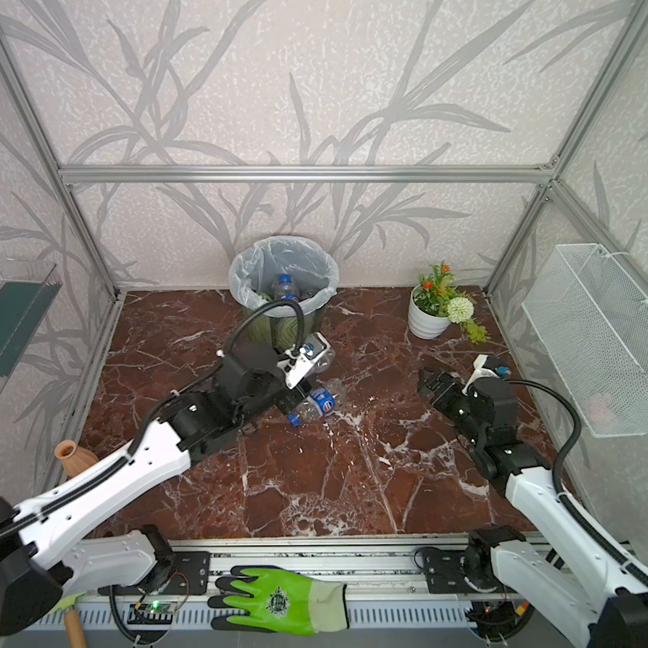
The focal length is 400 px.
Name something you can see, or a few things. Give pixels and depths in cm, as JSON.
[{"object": "artificial green flower plant", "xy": [438, 291], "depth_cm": 100.9}, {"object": "white flower pot", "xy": [425, 325], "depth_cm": 105.3}]
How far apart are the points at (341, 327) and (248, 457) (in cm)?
45.3
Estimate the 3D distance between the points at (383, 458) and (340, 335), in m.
0.36
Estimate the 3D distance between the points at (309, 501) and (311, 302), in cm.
41.9
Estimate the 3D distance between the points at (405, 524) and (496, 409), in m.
0.35
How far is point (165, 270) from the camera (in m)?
1.22
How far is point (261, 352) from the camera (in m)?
0.54
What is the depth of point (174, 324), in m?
1.15
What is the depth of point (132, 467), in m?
0.46
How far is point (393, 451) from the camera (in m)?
0.91
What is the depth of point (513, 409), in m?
0.61
